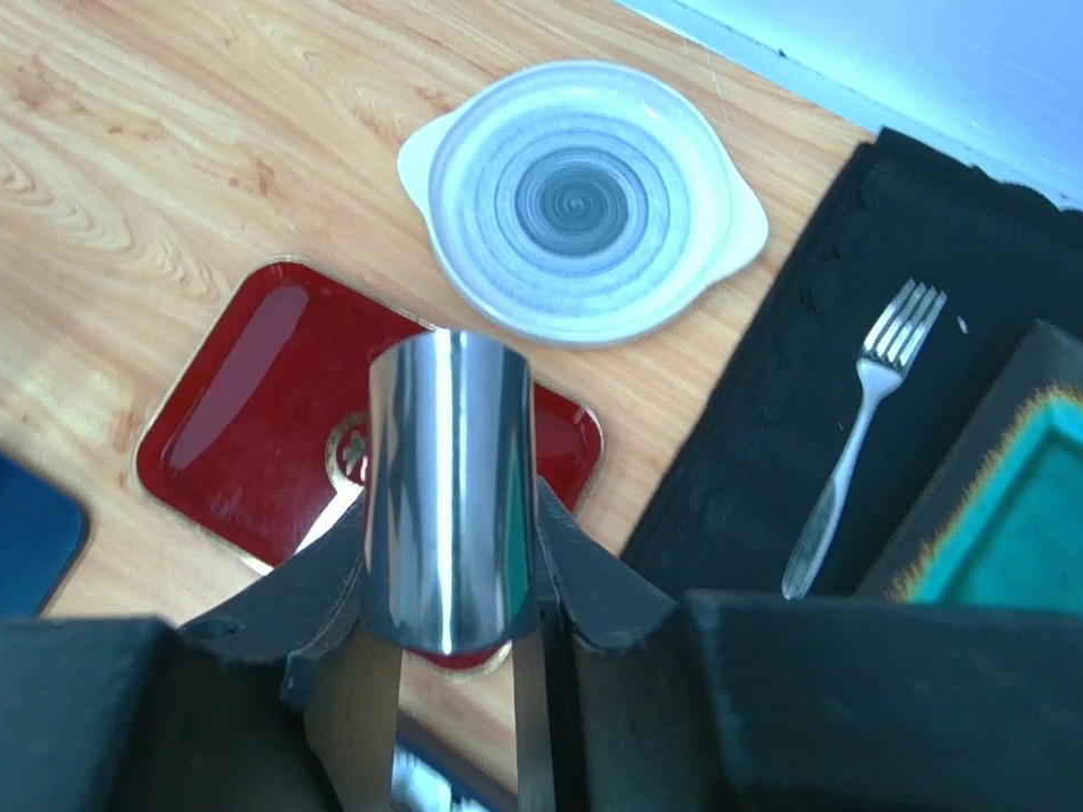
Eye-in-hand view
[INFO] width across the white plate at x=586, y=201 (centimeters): 18.7
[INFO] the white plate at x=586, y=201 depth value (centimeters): 45.2
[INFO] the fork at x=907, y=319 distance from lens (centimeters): 42.2
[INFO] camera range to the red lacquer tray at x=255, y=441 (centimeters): 43.3
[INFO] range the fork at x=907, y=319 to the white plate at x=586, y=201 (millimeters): 201
